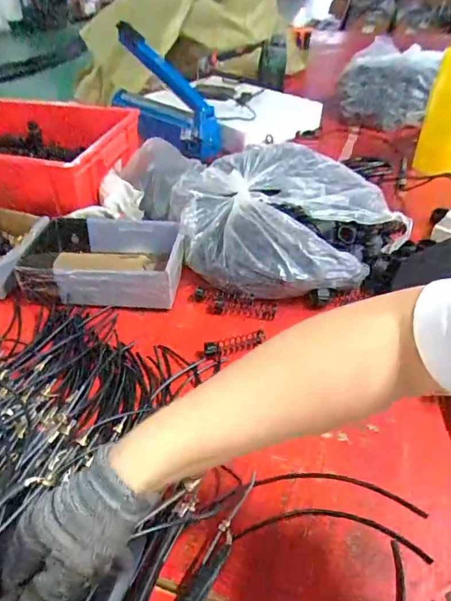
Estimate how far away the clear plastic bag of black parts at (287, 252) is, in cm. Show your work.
Endpoints: (183, 249), (408, 219)
Real size ~ 38.3 cm
Apparent size = sqrt((408 - 183)**2 + (249 - 219)**2) = 227 px
Focal length ~ 460 px
Depth = focal length * real size / apparent size = 460 * 38.3 / 227 = 77.6 cm
